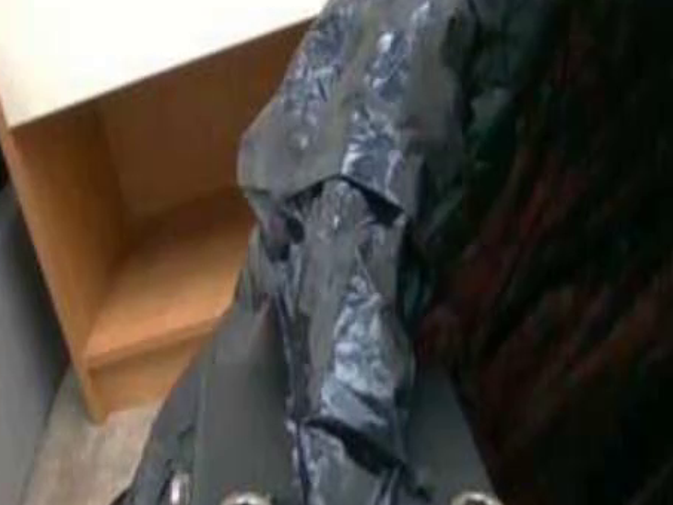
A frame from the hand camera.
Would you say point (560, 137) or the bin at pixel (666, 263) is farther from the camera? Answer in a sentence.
Between the bin at pixel (666, 263) and point (560, 137), the one that lies farther from the camera is the bin at pixel (666, 263).
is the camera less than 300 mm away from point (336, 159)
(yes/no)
Yes
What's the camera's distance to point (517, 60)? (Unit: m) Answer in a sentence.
From the viewpoint of this photo, point (517, 60) is 0.135 m away.
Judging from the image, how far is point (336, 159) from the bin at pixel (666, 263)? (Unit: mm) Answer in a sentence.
The straight-line distance between point (336, 159) and the bin at pixel (666, 263) is 114 mm.
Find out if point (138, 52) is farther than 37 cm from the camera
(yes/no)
Yes
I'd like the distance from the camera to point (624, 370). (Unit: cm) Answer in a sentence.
The estimated depth of point (624, 370) from the camera is 19.7 cm.
